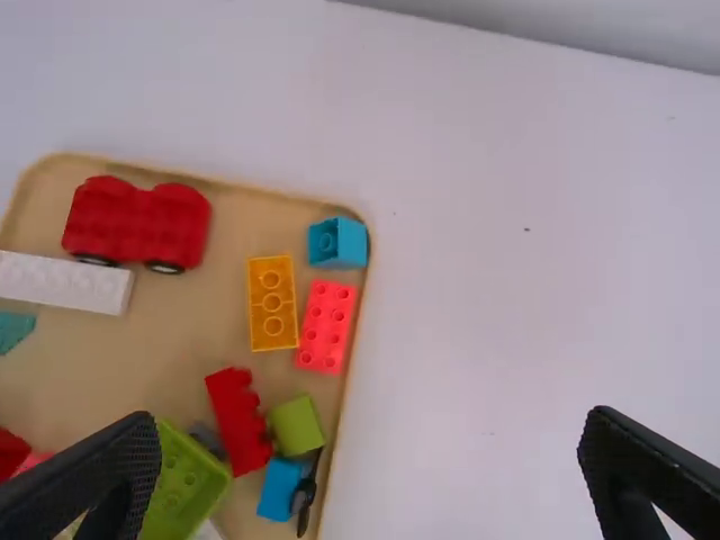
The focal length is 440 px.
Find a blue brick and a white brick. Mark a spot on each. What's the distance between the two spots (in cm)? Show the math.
Blue brick: at (338, 244), depth: about 30.5 cm
White brick: at (64, 284), depth: about 30.5 cm
Difference across the image: about 19.4 cm
Depth difference = 30.5 - 30.5 = 0.0 cm
Total distance = sqrt(difference across the image^2 + depth difference^2) = sqrt(19.4^2 + 0.0^2) = 19.4 cm
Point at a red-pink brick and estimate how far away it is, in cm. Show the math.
Position in the image: (326, 327)
Edge pixels: (317, 371), (335, 281)
Span in the image = sqrt((335 - 317)^2 + (371 - 281)^2) = 92 px
Actual span: about 6.5 cm
Depth = focal length * actual span / span in the image = 440 * 6.5 / 92 = 31.1 cm
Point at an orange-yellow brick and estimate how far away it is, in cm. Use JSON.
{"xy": [271, 303], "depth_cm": 30.1}
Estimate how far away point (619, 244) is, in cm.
35.0
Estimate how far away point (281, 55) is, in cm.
37.5
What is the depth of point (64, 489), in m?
0.066
